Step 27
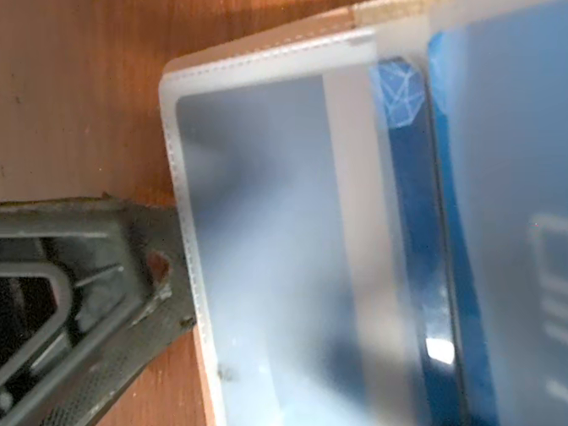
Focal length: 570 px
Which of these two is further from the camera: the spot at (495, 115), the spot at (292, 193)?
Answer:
the spot at (292, 193)
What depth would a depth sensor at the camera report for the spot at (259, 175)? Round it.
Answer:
roughly 0.12 metres
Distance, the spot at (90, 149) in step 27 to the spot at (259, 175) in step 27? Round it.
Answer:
roughly 0.08 metres
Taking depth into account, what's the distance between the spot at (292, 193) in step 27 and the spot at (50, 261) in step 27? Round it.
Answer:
roughly 0.05 metres
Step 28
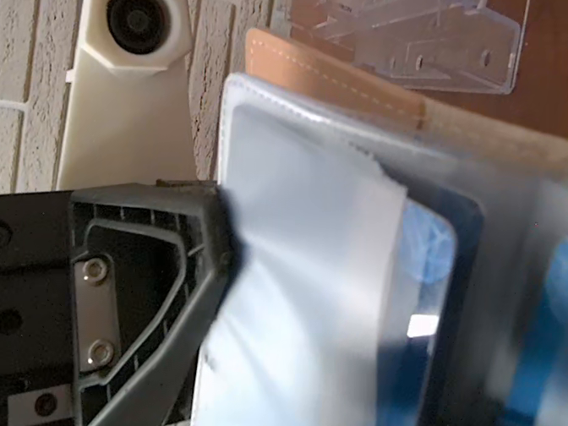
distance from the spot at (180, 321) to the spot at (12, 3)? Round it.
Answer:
roughly 0.66 metres
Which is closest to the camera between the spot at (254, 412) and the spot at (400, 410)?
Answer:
the spot at (400, 410)
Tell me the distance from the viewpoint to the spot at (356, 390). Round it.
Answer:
roughly 0.10 metres
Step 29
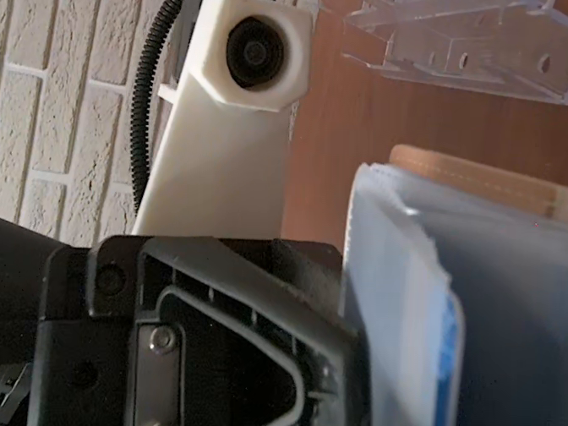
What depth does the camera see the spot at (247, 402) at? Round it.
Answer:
roughly 0.15 metres
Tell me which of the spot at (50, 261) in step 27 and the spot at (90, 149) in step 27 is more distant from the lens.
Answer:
the spot at (90, 149) in step 27
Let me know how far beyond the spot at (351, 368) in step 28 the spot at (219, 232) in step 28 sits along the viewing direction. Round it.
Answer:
roughly 0.03 metres
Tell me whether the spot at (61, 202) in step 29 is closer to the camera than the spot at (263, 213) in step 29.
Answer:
no
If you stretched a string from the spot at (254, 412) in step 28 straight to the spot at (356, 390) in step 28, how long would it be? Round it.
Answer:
roughly 0.03 metres
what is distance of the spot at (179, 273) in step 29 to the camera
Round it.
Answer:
roughly 0.15 metres
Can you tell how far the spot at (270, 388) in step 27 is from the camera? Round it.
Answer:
roughly 0.13 metres
